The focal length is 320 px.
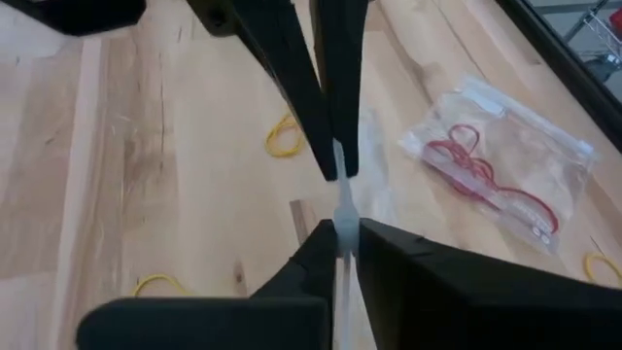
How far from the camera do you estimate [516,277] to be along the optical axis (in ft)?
0.168

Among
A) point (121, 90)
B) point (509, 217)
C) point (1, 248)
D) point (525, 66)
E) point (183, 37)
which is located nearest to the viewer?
point (1, 248)

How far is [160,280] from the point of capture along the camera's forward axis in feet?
0.758

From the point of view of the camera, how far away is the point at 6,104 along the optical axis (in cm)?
28.9

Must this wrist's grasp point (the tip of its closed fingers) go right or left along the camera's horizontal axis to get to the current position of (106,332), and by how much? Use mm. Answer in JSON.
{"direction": "left", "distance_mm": 35}

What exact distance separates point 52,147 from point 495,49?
0.496 metres

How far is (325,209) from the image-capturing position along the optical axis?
0.888 ft

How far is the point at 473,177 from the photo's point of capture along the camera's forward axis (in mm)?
298

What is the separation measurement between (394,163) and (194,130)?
7.51 inches

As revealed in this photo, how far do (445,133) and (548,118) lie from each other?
134 mm

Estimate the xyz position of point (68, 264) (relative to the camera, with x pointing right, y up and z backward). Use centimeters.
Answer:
(-18.0, -6.5, -23.0)

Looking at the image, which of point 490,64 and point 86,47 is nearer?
point 86,47

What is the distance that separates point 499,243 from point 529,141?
0.128m

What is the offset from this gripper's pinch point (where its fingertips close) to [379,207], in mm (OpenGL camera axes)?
(48, -9, -167)

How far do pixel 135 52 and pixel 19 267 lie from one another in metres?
0.230

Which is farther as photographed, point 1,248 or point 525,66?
point 525,66

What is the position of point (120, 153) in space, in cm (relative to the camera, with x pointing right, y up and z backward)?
(-17.0, 2.1, -27.8)

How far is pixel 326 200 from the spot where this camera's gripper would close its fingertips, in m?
0.166

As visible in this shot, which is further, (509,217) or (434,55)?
(434,55)

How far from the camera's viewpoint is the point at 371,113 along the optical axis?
327 millimetres

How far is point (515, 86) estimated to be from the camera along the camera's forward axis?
1.210 feet

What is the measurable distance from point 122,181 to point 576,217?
41.0 cm

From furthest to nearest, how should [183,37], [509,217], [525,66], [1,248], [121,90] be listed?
[525,66]
[183,37]
[121,90]
[509,217]
[1,248]

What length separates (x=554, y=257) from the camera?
27.0cm

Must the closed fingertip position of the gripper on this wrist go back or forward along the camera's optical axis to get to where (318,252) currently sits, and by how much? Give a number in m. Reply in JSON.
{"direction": "back", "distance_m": 0.030}

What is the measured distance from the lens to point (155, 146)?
0.932 ft

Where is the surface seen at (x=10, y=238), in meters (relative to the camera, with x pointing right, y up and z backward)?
(-0.227, -0.047, -0.235)
